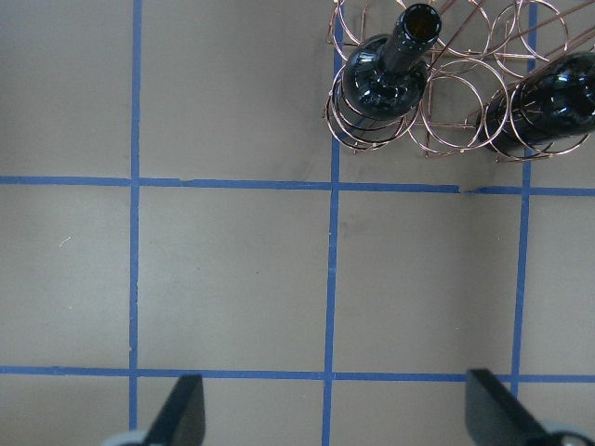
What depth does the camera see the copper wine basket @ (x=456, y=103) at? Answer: Around 20.8 inches.
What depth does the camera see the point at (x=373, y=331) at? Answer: Around 21.4 inches.
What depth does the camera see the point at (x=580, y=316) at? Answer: Around 21.6 inches.
